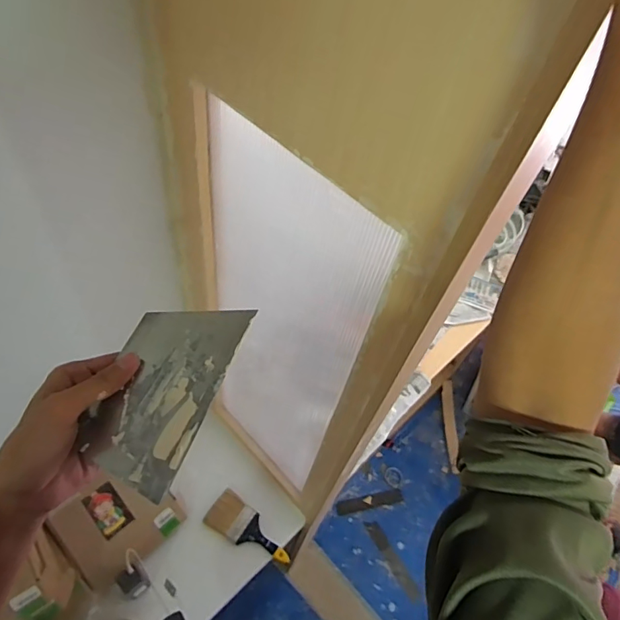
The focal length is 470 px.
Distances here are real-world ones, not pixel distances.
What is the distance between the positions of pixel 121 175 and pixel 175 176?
0.461 ft

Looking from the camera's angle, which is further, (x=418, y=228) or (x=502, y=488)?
(x=418, y=228)

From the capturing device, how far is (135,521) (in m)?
1.237

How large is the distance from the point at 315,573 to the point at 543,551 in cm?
224.2

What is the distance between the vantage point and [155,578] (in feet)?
4.024

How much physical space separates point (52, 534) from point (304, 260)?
1016mm

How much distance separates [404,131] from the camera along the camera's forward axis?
0.438 metres

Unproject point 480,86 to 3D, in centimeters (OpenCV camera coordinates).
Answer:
(13.0, -17.0, 35.9)

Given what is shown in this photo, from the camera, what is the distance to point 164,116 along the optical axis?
0.742 meters

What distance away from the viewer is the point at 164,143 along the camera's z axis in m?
0.782

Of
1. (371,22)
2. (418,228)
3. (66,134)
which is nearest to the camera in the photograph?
(371,22)

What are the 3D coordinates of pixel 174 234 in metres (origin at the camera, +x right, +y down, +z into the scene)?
(-0.274, -0.153, 0.953)

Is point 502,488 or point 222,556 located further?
point 222,556

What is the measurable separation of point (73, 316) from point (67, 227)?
19.0cm

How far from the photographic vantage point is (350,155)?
0.499 metres

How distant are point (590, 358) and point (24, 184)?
813 mm

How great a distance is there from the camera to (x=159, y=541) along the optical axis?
1267 millimetres

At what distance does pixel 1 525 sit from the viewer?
0.321 m

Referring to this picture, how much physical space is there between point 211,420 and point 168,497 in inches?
9.44

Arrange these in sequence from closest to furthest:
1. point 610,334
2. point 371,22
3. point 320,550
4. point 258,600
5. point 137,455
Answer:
point 610,334 → point 137,455 → point 371,22 → point 258,600 → point 320,550

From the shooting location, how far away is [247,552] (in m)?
1.300

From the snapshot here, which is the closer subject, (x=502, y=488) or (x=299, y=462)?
(x=502, y=488)

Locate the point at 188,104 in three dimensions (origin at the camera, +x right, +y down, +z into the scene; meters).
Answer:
(-0.173, -0.293, 0.674)
